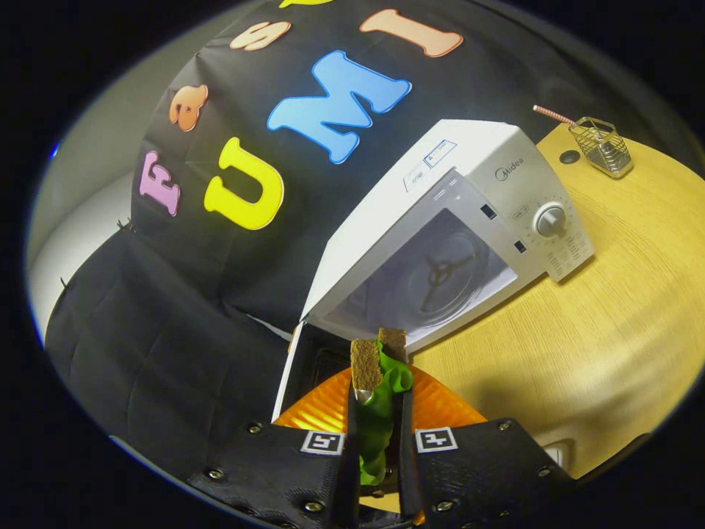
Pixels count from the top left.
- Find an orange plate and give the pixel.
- <322, 408>
